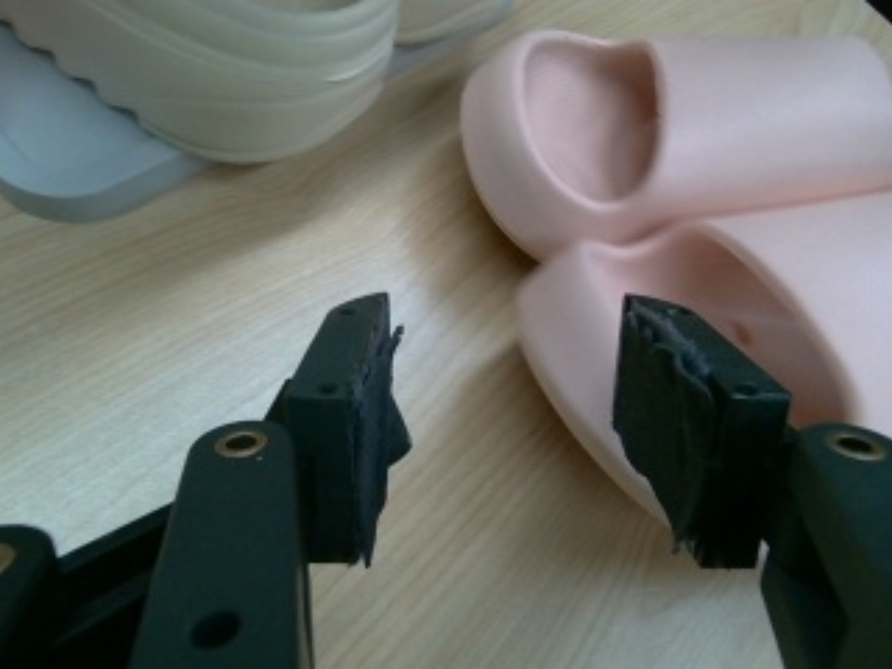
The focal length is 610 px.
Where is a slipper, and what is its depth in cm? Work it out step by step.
Location: (628, 135)
Edges: (468, 158), (890, 80)
Span in the image = √((890 − 468)² + (158 − 80)²) = 429 px
Physical span ≈ 13.8 cm
Distance = focal length × physical span / span in the image = 610 × 13.8 / 429 = 19.6 cm
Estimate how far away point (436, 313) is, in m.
0.207
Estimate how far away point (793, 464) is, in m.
0.072
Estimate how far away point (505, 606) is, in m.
0.172
